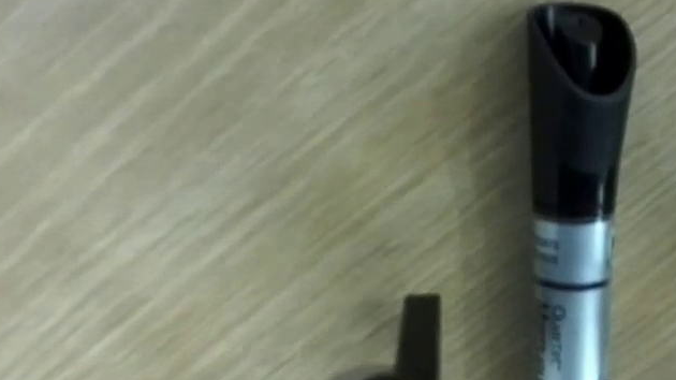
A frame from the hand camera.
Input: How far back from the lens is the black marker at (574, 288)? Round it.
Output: The depth is 15 cm.
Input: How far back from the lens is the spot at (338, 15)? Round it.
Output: The depth is 15 cm.
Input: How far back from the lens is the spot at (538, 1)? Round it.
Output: The depth is 15 cm.
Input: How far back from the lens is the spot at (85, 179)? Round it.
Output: The depth is 16 cm.
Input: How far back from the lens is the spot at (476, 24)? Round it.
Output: The depth is 15 cm.
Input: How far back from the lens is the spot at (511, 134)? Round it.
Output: The depth is 16 cm.
